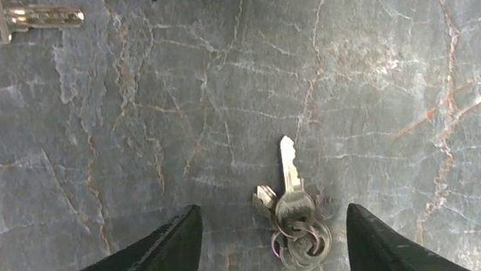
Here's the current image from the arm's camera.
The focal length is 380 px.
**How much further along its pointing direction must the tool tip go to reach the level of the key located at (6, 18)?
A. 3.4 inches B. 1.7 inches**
B

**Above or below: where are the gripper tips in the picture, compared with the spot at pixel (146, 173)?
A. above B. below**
B

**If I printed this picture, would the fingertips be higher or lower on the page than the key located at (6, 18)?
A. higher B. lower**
B

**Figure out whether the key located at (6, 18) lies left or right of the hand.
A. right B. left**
B

